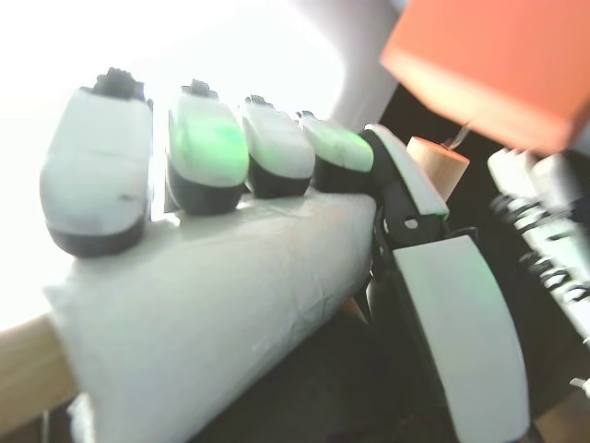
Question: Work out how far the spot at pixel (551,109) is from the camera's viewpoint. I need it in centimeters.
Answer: 11.6

